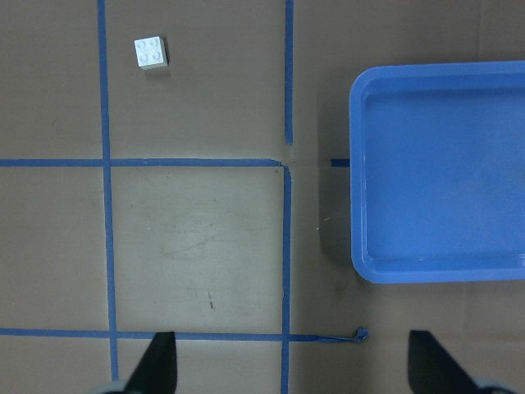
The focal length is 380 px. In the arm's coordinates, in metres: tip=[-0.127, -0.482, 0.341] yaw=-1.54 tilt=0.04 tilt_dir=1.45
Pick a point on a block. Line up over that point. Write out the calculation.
Block: at (150, 49)
Where the gripper would land: (283, 215)
Offset right in the image: about -0.167 m
Offset up in the image: about 0.215 m
Image right, in the arm's axes = (cos(yaw), sin(yaw)) = (cos(-1.54), sin(-1.54)) = (0.031, -1.000)
Image up, in the arm's axes = (-sin(yaw), cos(yaw)) = (1.000, 0.031)
Move = offset right * image right + offset up * image up = -0.167 * (0.031, -1.000) + 0.215 * (1.000, 0.031) = (0.210, 0.174) m
New position = tip + move = (-0.127, -0.482) + (0.210, 0.174) = (0.083, -0.308) m
Length of the move = sqrt(0.210^2 + 0.174^2) = 0.273 m
Lined up before moving (within 0.02 m)? 0.273 >= 0.02, so no
